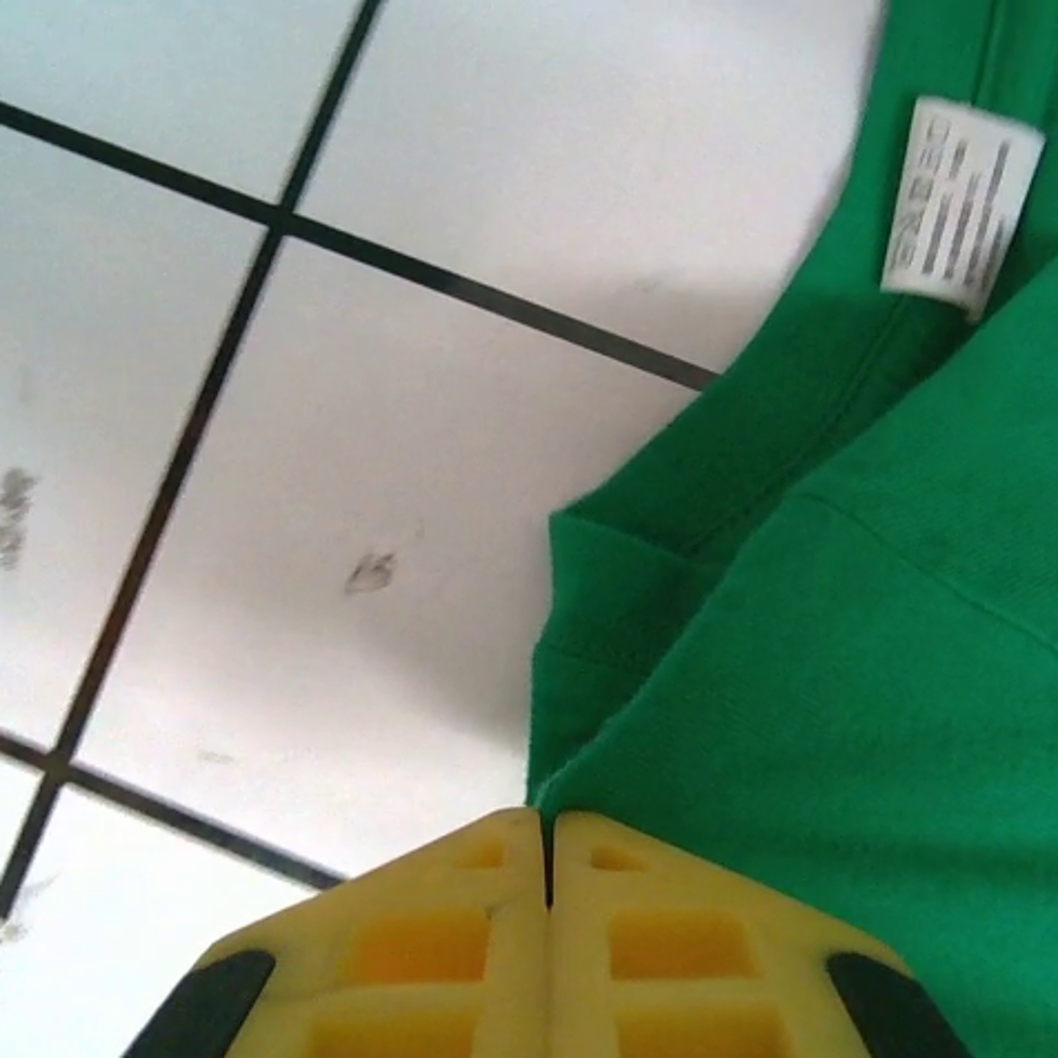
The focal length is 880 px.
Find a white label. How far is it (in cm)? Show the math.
Location: (967, 172)
Edges: (921, 295), (984, 112)
Size in pixels = sqrt((984 - 921)^2 + (295 - 112)^2) = 194 px
Actual size ≈ 3.2 cm
Distance from the camera = focal length * actual size / size in pixels = 880 * 3.2 / 194 = 14.5 cm
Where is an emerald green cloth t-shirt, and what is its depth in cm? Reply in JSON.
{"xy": [890, 645], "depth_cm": 13.5}
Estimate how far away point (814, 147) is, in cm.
14.6
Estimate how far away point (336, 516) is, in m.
0.147
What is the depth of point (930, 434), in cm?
13.7
